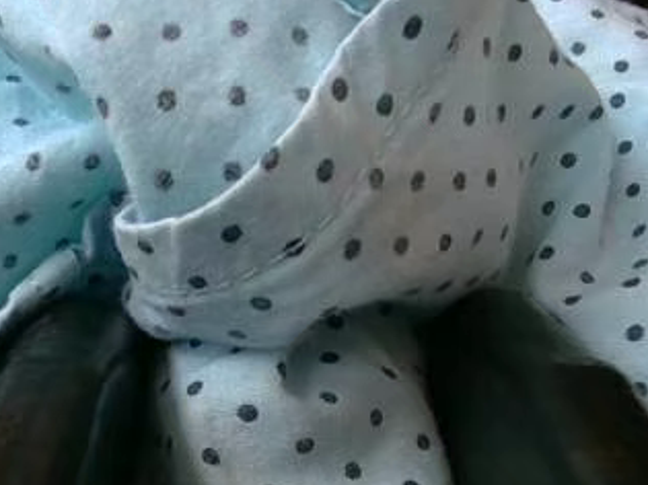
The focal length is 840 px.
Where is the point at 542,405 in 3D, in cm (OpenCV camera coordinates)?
(1.9, 1.4, 7.5)

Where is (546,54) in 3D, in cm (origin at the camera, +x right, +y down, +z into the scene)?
(2.6, -2.2, 10.3)

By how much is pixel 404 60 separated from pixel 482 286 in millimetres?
31

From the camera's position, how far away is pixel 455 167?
0.087 metres

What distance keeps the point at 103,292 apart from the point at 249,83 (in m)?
0.024

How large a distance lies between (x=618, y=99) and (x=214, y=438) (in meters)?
0.075

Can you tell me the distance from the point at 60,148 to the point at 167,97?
0.012 meters

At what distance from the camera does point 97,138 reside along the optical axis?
0.077m

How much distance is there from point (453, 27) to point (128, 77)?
3.0 cm

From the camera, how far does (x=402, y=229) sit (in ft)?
0.269

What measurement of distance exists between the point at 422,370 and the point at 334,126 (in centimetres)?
2.7

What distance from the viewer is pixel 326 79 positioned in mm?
71

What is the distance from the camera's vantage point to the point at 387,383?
0.264 feet

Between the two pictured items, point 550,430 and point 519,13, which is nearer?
point 550,430

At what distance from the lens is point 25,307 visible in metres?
0.078

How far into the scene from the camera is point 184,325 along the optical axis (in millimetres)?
77

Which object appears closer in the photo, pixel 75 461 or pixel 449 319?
pixel 75 461

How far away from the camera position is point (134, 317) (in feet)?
0.255

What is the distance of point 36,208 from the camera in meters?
0.078

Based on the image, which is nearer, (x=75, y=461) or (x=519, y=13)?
(x=75, y=461)

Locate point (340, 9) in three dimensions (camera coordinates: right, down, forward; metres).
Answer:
(0.001, -0.021, 0.078)
